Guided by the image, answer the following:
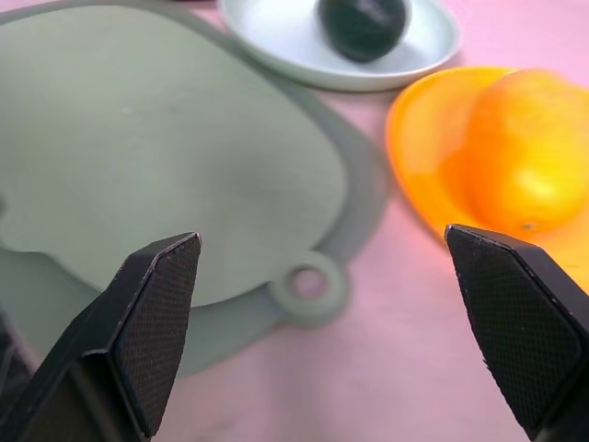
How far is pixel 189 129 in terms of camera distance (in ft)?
0.743

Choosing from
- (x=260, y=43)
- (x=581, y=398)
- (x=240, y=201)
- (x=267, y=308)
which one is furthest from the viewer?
(x=260, y=43)

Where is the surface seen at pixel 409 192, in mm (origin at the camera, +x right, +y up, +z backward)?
(66, 14, -199)

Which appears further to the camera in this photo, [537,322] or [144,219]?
[144,219]

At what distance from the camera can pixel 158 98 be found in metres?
0.241

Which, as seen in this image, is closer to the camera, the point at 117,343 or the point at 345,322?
the point at 117,343

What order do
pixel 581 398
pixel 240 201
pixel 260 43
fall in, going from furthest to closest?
1. pixel 260 43
2. pixel 240 201
3. pixel 581 398

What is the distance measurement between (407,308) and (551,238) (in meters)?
0.091

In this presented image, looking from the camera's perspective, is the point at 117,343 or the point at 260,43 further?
the point at 260,43

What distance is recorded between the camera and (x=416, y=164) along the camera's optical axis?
8.40 inches

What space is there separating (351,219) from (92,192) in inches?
5.36

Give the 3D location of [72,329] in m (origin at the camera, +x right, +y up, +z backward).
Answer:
(-0.036, -0.018, -0.060)

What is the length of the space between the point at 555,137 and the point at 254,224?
154 millimetres

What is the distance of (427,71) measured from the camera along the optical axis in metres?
0.259

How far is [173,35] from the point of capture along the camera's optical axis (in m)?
0.286

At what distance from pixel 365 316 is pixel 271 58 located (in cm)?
19.5

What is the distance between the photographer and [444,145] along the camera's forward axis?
0.748ft

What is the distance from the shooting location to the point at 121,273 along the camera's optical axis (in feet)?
0.233

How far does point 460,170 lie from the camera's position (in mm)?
215

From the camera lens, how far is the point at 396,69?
0.272 m

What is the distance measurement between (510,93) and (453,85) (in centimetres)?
7.4

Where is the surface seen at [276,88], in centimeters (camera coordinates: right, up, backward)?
(-0.9, 9.2, -25.7)

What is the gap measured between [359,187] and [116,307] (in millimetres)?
165
